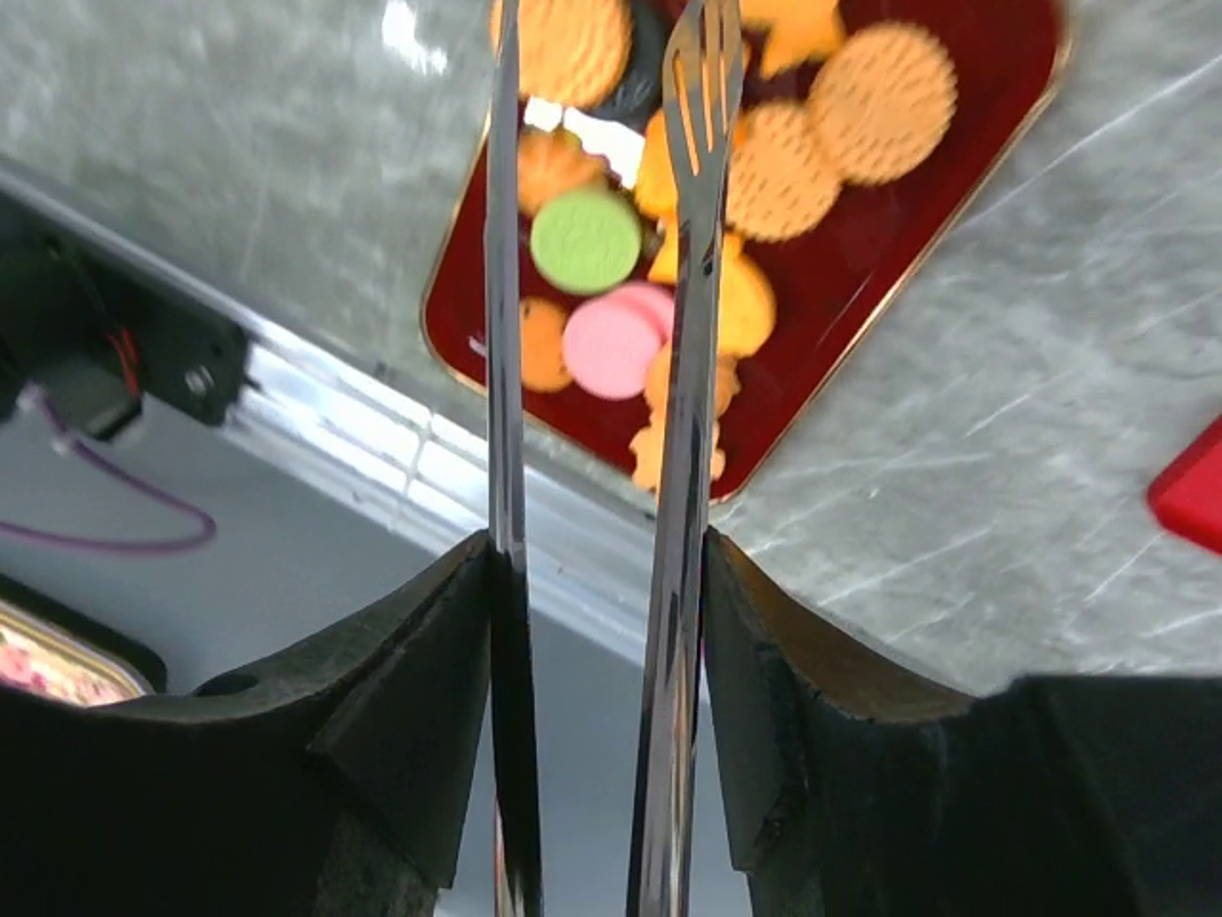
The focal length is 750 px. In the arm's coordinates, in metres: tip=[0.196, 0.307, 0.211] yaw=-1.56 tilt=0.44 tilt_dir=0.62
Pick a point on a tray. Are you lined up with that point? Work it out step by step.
Tray: pixel (1007, 46)
Where the gripper would land: (598, 547)
Offset right in the image ≈ 0.083 m
Offset up in the image ≈ 0.084 m
Image right, in the arm's axes = (cos(yaw), sin(yaw)) = (cos(-1.56), sin(-1.56)) = (0.011, -1.000)
Image up, in the arm's axes = (-sin(yaw), cos(yaw)) = (1.000, 0.011)
Move = offset right × image right + offset up × image up = 0.083 × (0.011, -1.000) + 0.084 × (1.000, 0.011) = (0.085, -0.082) m
Target = tip + move = (0.196, 0.307) + (0.085, -0.082) = (0.281, 0.225) m
Distance to move = √(0.085² + (-0.082)²) = 0.118 m
Lined up (within 0.02 m)? 0.118 ≥ 0.02, so no
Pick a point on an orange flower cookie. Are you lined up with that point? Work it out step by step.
Orange flower cookie: pixel (554, 163)
Where the gripper would land: (598, 547)
Offset right in the image ≈ -0.074 m
Offset up in the image ≈ 0.044 m
Image right, in the arm's axes = (cos(yaw), sin(yaw)) = (cos(-1.56), sin(-1.56)) = (0.011, -1.000)
Image up, in the arm's axes = (-sin(yaw), cos(yaw)) = (1.000, 0.011)
Move = offset right × image right + offset up × image up = -0.074 × (0.011, -1.000) + 0.044 × (1.000, 0.011) = (0.043, 0.074) m
Target = tip + move = (0.196, 0.307) + (0.043, 0.074) = (0.239, 0.381) m
Distance to move = √(0.043² + 0.074²) = 0.086 m
Lined up (within 0.02 m)? 0.086 ≥ 0.02, so no
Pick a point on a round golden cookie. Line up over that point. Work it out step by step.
Round golden cookie: pixel (884, 96)
Where the gripper would land: (598, 547)
Offset right in the image ≈ 0.047 m
Offset up in the image ≈ 0.069 m
Image right, in the arm's axes = (cos(yaw), sin(yaw)) = (cos(-1.56), sin(-1.56)) = (0.011, -1.000)
Image up, in the arm's axes = (-sin(yaw), cos(yaw)) = (1.000, 0.011)
Move = offset right × image right + offset up × image up = 0.047 × (0.011, -1.000) + 0.069 × (1.000, 0.011) = (0.070, -0.046) m
Target = tip + move = (0.196, 0.307) + (0.070, -0.046) = (0.266, 0.261) m
Distance to move = √(0.070² + (-0.046)²) = 0.084 m
Lined up to begin with (within 0.02 m)? 0.084 ≥ 0.02, so no
